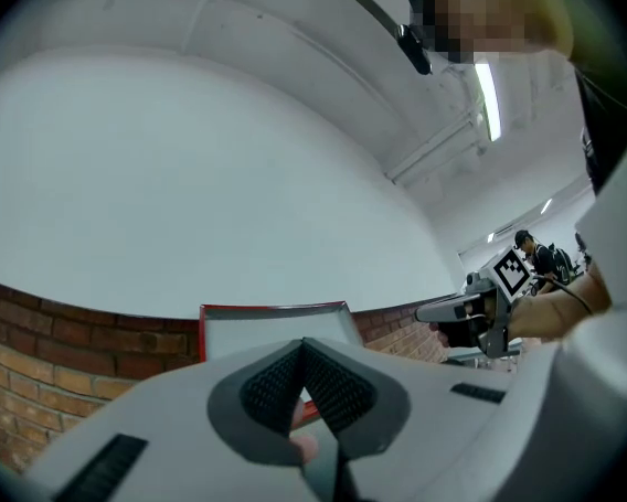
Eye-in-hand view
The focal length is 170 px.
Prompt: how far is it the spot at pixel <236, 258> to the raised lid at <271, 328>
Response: Roughly 169 mm

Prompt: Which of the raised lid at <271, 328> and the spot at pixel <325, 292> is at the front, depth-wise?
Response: The raised lid at <271, 328>

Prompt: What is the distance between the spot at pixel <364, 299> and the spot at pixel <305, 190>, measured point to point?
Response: Roughly 464 mm

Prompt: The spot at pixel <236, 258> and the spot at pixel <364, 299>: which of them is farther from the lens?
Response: The spot at pixel <364, 299>

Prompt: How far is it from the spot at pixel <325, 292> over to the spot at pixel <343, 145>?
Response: Roughly 1343 mm

